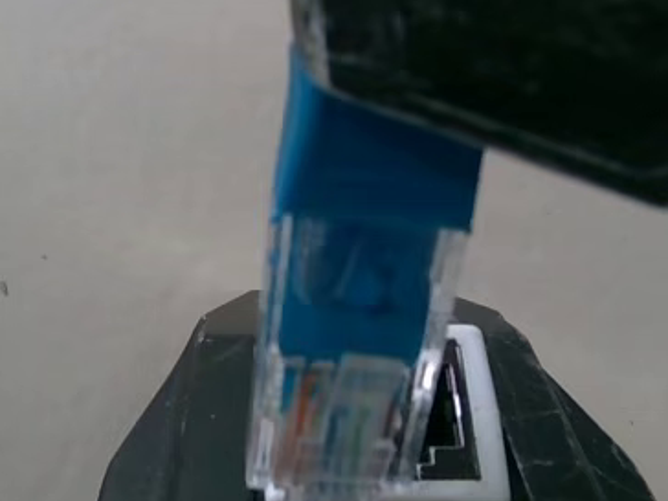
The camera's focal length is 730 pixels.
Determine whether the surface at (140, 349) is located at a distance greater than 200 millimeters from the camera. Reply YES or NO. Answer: NO
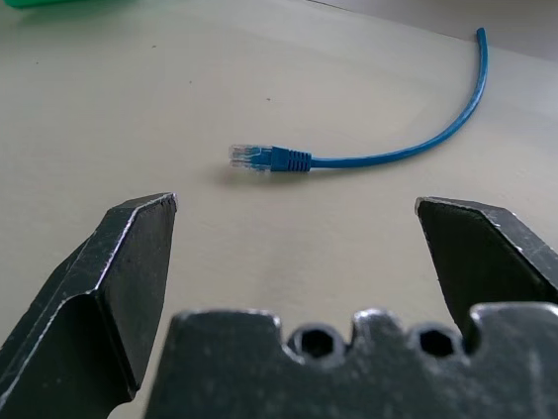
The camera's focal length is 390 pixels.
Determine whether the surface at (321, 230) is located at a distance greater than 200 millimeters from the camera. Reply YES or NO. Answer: NO
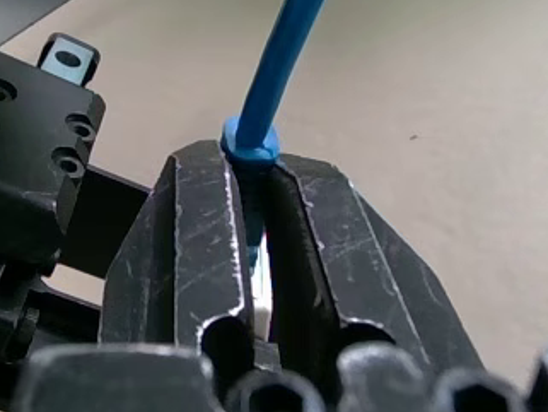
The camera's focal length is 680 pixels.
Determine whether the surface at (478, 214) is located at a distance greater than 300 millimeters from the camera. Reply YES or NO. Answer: NO
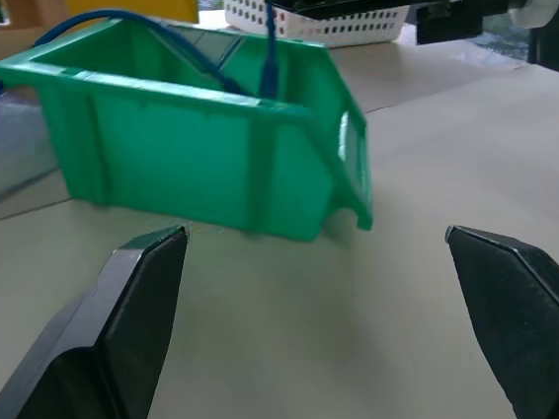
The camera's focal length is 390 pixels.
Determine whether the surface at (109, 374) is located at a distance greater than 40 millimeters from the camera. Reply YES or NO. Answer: YES
